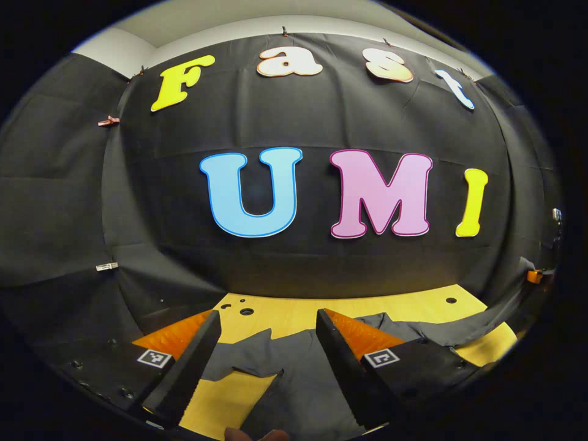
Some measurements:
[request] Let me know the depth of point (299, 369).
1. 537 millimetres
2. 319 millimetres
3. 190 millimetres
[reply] 2.
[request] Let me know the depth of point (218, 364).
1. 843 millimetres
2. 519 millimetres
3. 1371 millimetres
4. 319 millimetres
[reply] 4.
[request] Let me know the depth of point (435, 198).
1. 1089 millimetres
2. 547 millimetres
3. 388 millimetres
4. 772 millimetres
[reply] 2.
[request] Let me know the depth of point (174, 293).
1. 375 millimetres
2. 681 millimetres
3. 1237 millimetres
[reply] 2.
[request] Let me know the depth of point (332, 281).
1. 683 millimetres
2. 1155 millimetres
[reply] 1.
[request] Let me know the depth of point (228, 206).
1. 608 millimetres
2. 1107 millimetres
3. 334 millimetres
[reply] 1.
